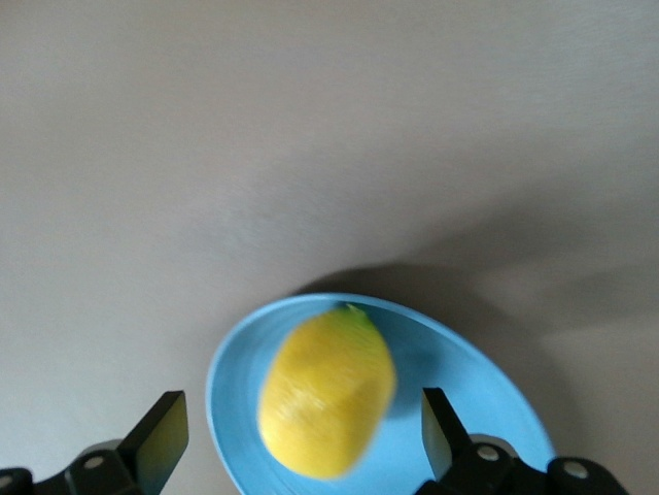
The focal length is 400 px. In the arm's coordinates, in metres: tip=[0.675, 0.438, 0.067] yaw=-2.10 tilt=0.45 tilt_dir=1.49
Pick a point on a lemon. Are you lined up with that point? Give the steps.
Lemon: at (327, 396)
Where the gripper would land: (317, 378)
Error right in the image ≈ 0.006 m
Error up in the image ≈ -0.006 m
Image right, in the arm's axes = (cos(yaw), sin(yaw)) = (cos(-2.10), sin(-2.10)) = (-0.505, -0.863)
Image up, in the arm's axes = (-sin(yaw), cos(yaw)) = (0.863, -0.505)
Move = error right × image right + error up × image up = 0.006 × (-0.505, -0.863) + (-0.006) × (0.863, -0.505) = (-0.008, -0.002) m
New position = tip + move = (0.675, 0.438) + (-0.008, -0.002) = (0.667, 0.436) m
Distance to move = √((-0.008)² + (-0.002)²) = 0.008 m
Lined up (within 0.02 m)? 0.008 < 0.02, so yes
